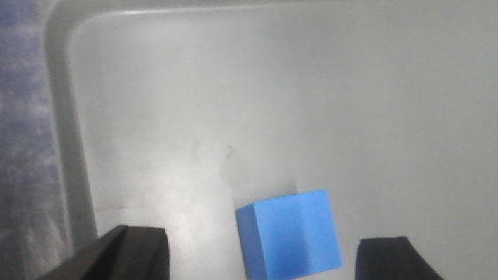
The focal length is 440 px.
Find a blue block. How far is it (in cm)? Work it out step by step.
Pixel: (288, 236)
Edges: (241, 247), (334, 227)
Apparent size = √((334 − 241)² + (247 − 227)²) = 95 px
Actual size ≈ 4.4 cm
Depth = focal length × actual size ÷ apparent size = 440 × 4.4 ÷ 95 = 20.4 cm
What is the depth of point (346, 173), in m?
0.24
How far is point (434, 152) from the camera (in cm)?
26.3
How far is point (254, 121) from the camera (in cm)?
22.8
